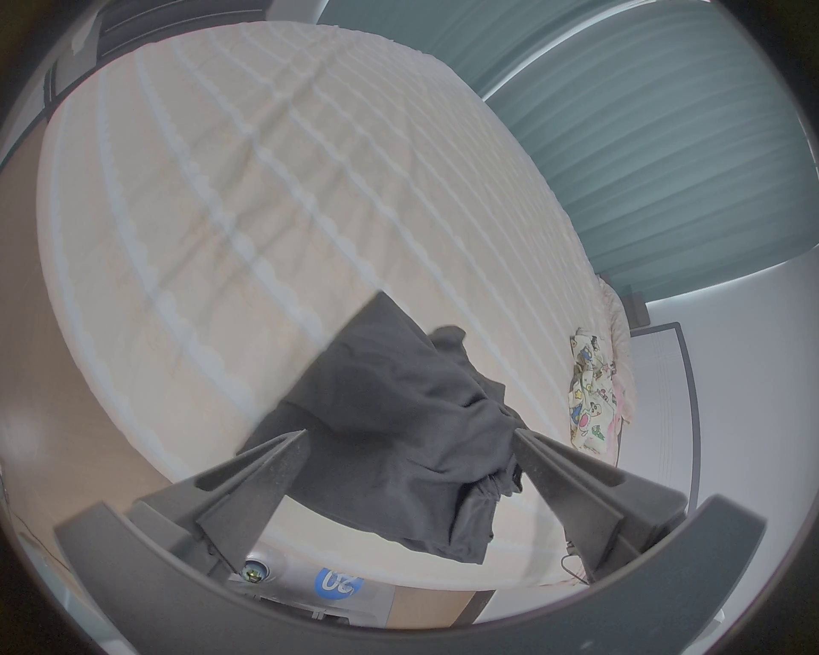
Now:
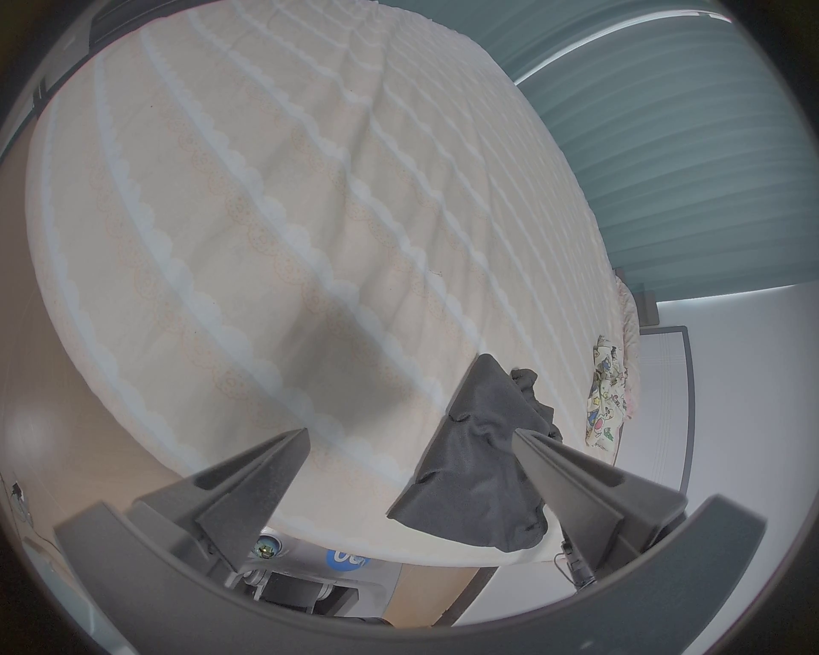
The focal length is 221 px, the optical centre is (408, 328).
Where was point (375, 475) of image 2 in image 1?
[225, 402]
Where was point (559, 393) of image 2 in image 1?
[519, 375]
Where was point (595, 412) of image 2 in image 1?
[578, 407]
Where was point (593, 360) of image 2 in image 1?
[571, 351]
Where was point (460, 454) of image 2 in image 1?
[336, 402]
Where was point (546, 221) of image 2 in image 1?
[493, 201]
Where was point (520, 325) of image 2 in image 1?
[447, 283]
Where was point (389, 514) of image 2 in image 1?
hidden
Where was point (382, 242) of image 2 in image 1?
[273, 188]
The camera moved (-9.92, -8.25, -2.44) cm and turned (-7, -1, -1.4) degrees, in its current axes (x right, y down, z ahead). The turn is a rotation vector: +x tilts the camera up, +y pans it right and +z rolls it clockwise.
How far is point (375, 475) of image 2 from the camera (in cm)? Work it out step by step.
Match in image 1: (225, 402)
Lens distortion: too large to triangulate
Depth by eye ≈ 15.3 cm
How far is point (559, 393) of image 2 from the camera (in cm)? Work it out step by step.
Match in image 1: (519, 375)
Lens distortion: too large to triangulate
Depth by eye ≈ 35.4 cm
